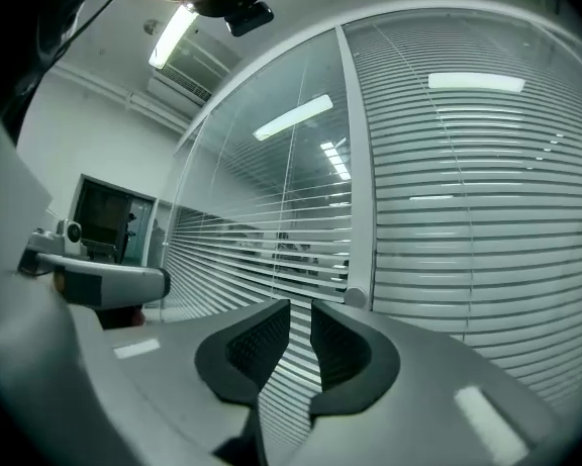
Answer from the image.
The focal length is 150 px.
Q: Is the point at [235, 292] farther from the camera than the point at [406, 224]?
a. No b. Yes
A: b
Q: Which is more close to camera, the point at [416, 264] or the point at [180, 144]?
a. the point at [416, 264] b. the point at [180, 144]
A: a
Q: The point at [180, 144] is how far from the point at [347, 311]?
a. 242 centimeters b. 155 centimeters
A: a
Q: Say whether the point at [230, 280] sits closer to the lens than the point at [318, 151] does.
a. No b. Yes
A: a
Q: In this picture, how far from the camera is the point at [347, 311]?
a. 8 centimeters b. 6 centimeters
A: a
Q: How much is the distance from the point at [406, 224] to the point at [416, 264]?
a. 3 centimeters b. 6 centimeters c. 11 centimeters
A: b
